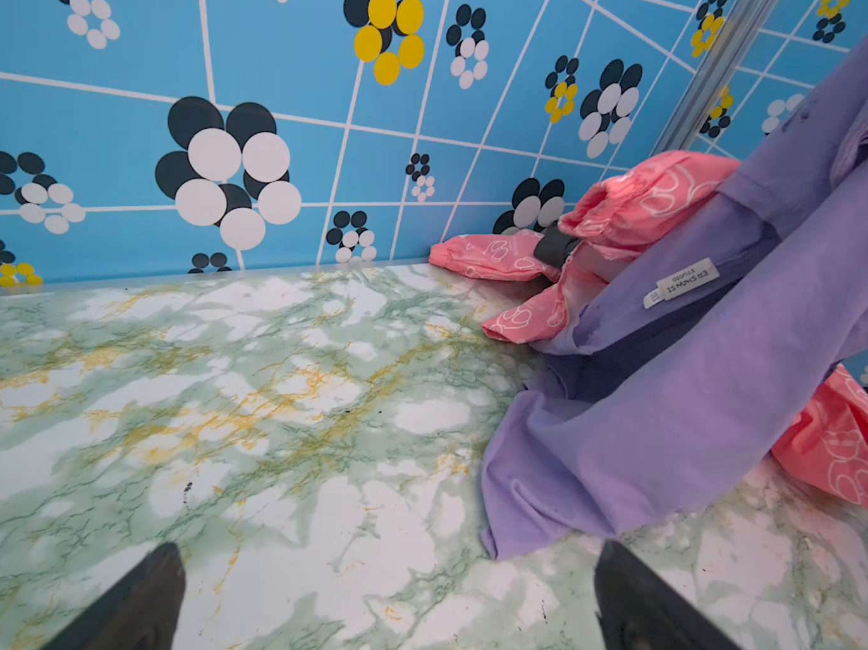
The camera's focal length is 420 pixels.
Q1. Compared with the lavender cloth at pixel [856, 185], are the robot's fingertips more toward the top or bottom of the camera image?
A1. The robot's fingertips are closer to the bottom edge than the lavender cloth at pixel [856, 185].

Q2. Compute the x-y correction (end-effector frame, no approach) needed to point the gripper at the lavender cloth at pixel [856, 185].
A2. Approximately 255mm to the right and 46mm up.

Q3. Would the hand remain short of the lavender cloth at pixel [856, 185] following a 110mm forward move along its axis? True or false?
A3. true

